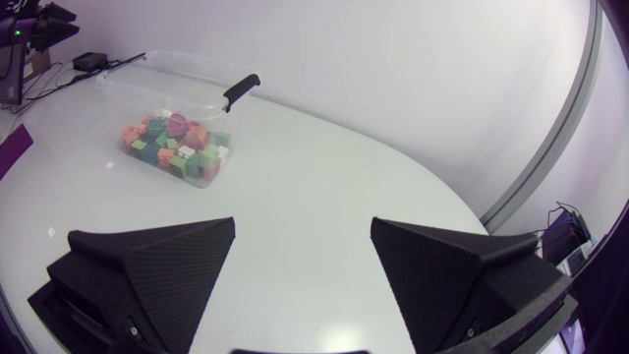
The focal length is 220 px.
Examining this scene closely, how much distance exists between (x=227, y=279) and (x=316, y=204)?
218 mm

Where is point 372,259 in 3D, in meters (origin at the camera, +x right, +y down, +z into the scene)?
(0.118, 0.163, 0.355)

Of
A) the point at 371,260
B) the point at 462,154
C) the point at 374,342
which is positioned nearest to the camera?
the point at 374,342

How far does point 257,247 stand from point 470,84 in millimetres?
705

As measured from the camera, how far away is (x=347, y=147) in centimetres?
60.2

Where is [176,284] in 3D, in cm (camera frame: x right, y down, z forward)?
(-4.4, 4.0, 5.9)

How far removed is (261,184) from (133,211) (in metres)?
0.247

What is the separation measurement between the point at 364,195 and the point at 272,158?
0.215 meters

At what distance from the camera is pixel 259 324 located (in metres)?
0.233

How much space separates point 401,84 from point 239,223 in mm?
559

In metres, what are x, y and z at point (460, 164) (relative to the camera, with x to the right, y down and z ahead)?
(0.564, -0.004, 0.675)

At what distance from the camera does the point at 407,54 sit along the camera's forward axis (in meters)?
0.520

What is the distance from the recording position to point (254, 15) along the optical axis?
0.535 meters

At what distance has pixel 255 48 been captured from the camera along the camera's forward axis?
0.601m

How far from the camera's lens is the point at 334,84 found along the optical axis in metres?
0.625

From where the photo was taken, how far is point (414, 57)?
0.519m

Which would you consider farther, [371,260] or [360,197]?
[360,197]

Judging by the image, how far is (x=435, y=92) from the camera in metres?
0.562

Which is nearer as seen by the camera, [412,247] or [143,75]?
[412,247]

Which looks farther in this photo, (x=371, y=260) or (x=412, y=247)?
(x=371, y=260)

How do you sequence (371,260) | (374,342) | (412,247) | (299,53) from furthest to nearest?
(299,53) > (371,260) > (374,342) > (412,247)

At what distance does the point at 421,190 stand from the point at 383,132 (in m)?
0.227

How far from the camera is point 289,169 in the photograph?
471mm
